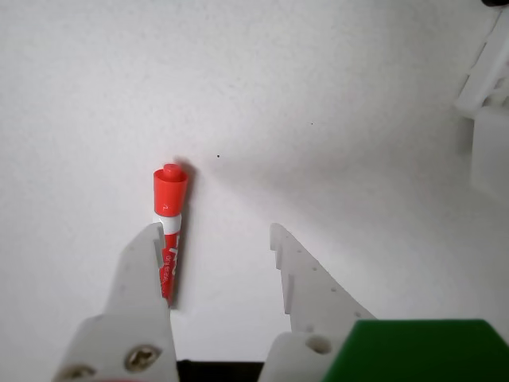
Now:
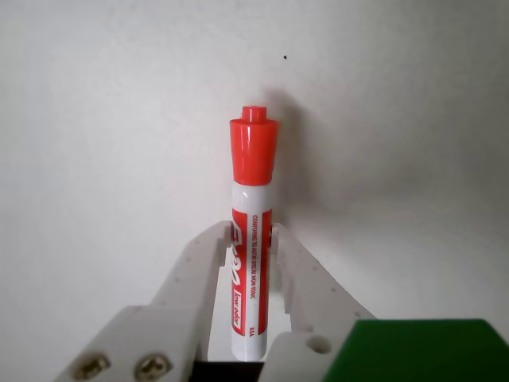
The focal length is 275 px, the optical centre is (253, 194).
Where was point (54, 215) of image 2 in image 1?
[22, 252]
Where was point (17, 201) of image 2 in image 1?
out of view
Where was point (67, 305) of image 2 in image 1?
[24, 326]
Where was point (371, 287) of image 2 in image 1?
[285, 320]
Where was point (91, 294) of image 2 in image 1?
[47, 319]
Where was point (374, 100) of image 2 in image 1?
[282, 191]
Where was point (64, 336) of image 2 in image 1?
[17, 353]
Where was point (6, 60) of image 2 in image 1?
out of view
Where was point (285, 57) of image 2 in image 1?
[220, 156]
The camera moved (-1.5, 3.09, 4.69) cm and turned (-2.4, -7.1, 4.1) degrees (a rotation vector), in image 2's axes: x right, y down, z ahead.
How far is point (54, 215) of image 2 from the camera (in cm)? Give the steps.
Same point in image 1: (22, 252)
Lens distortion: small
With the camera's turn undone = (22, 252) rotated by (2.4, 7.1, -4.1) degrees = (80, 249)
Disparity in y = 249 − 215 = 34 px
Pixels from centre = 249 − 194 = 55 px
Depth = (focal length × move down − pixels from centre × move ahead) ÷ disparity = (275 × 3.09 − 55 × 4.69) ÷ 34 = (849.75 − 257.95) ÷ 34 = 591.8 ÷ 34 = 17.4 cm
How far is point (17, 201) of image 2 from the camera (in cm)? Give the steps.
Same point in image 1: out of view, so can't triangulate
Depth by eye ≈ 16.3 cm
